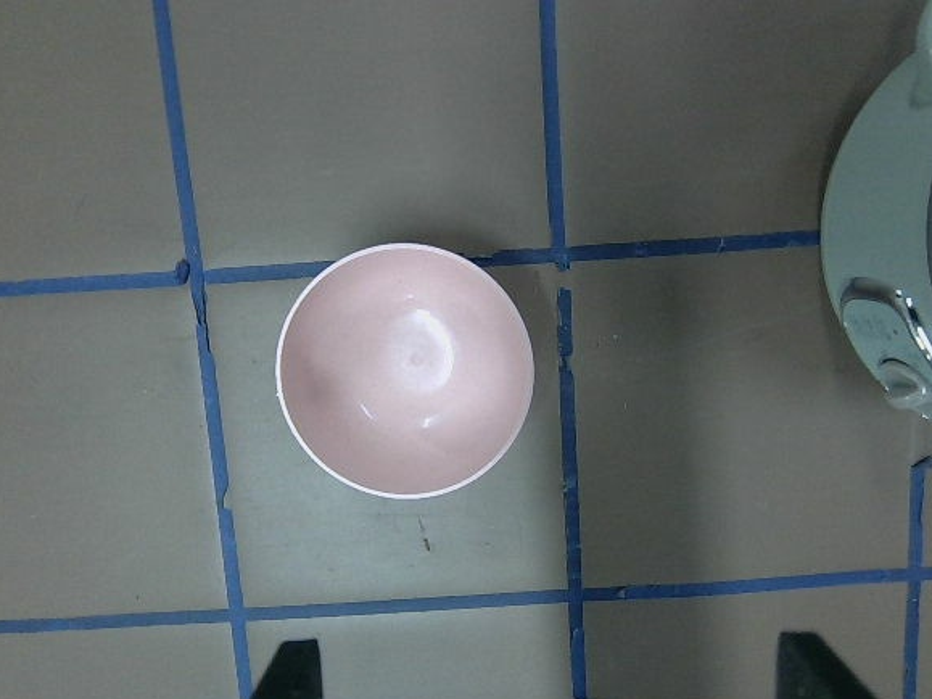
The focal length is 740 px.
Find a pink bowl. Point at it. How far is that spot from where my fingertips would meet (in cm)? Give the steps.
Where the fingertips would meet: at (543, 656), depth: about 16.0 cm
Pink bowl: at (408, 369), depth: about 49.0 cm
Ahead = object depth - fingertip depth = 49.0 - 16.0 = 33.0 cm
Right of the fingertips: about -6.5 cm
Down from the fingertips: about -6.9 cm
Distance = sqrt(ahead^2 + right^2 + down^2) = sqrt(33.0^2 + (-6.5)^2 + (-6.9)^2) = 34.3 cm
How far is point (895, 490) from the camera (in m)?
0.511
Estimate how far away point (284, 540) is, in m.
0.516
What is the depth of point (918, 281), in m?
0.378
